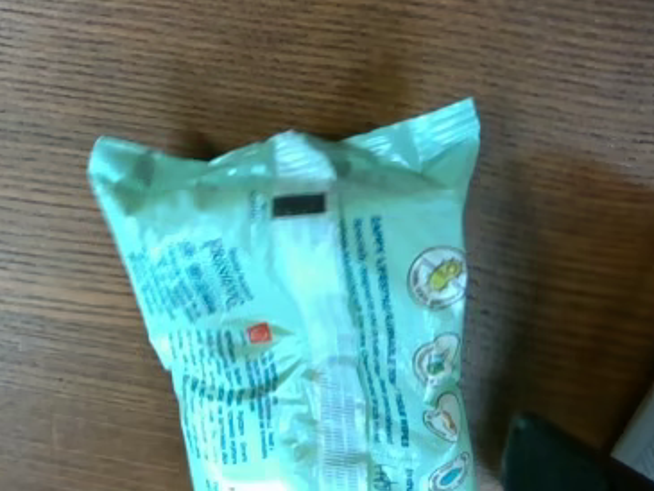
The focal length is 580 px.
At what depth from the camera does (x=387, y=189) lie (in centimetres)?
11.5

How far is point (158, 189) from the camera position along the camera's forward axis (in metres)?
0.11

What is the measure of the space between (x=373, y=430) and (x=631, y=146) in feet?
0.29

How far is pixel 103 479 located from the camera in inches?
7.36

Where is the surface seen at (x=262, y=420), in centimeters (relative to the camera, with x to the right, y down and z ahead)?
(-1.4, 3.8, 12.6)

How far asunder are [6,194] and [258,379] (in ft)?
0.27

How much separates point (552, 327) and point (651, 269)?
0.03 m

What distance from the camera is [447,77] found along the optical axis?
13.6cm

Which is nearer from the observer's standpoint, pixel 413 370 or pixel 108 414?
pixel 413 370

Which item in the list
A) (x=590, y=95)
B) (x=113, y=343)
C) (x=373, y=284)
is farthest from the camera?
(x=113, y=343)

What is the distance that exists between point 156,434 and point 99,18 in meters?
0.12

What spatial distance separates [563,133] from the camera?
143 mm

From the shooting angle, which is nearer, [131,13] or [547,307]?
[131,13]

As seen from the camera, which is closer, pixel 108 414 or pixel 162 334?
pixel 162 334

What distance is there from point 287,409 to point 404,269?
0.129ft

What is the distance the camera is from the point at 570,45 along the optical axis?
5.28 inches

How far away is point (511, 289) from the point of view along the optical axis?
0.528 ft

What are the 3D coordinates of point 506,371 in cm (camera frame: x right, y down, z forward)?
(4.9, 3.5, 17.3)

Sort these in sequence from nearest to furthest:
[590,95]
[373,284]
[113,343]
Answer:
[373,284] → [590,95] → [113,343]

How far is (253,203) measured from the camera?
11.1 cm

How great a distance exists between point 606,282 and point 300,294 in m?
0.09

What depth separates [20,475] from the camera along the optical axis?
0.18m

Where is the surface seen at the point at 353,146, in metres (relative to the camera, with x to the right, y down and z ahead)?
(0.005, -0.022, 0.128)
